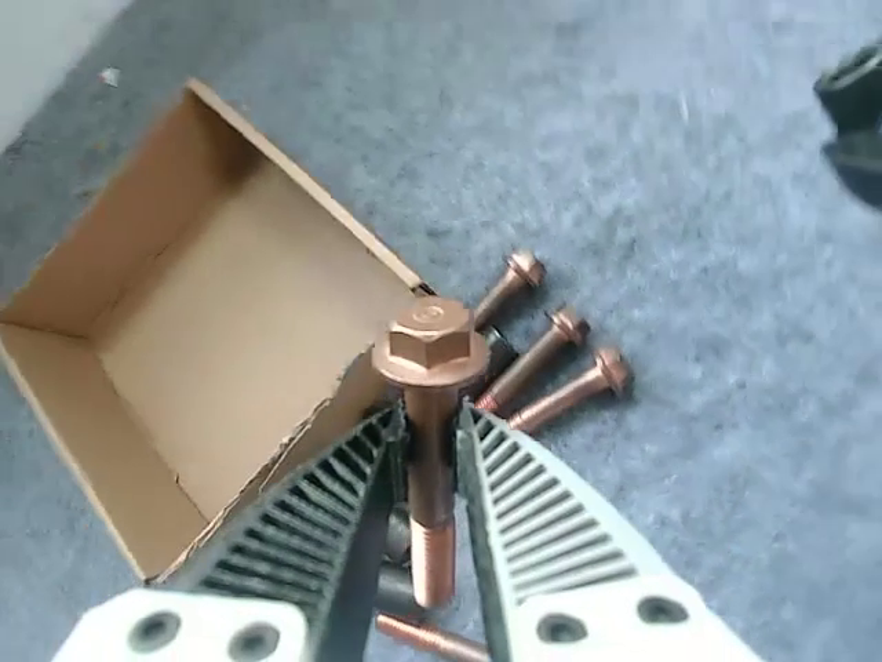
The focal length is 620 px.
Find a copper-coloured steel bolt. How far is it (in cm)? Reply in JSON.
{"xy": [568, 327], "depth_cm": 23.9}
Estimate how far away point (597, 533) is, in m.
0.091
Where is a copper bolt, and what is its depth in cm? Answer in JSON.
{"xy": [525, 269], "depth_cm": 24.7}
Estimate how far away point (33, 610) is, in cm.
29.9
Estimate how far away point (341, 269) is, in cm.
29.0
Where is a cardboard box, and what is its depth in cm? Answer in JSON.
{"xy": [185, 344], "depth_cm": 30.7}
